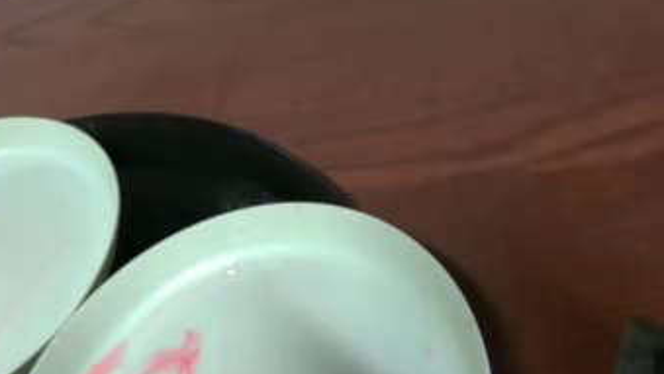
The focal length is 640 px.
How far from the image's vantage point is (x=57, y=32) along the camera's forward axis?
511 mm

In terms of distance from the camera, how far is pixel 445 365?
22.8cm

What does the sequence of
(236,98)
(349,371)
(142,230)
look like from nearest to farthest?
(349,371) < (142,230) < (236,98)

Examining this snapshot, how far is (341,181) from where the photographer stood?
0.338m

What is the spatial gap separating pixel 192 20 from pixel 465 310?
349mm

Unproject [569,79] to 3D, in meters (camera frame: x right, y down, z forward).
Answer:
(0.134, -0.062, 0.369)

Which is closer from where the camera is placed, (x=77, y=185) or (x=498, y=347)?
(x=498, y=347)

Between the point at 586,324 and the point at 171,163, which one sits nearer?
the point at 586,324

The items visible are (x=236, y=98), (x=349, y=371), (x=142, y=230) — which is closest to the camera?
(x=349, y=371)

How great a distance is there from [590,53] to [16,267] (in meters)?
0.341

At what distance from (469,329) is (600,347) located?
0.203 ft

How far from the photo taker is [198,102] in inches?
16.02

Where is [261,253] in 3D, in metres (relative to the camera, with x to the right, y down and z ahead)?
(-0.031, 0.029, 0.277)

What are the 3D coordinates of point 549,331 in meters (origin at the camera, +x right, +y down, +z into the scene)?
(0.085, 0.057, 0.260)

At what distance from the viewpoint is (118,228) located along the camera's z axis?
32.7 centimetres

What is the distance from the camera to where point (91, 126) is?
0.377 m

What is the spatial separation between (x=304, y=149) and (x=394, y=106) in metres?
0.060

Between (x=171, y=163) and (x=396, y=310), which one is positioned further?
(x=171, y=163)

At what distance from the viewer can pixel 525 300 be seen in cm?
27.2

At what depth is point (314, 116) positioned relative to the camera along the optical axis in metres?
0.380

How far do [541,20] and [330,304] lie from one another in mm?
260

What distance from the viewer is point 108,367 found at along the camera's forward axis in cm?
26.8

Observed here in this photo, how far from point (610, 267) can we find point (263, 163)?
0.547 ft
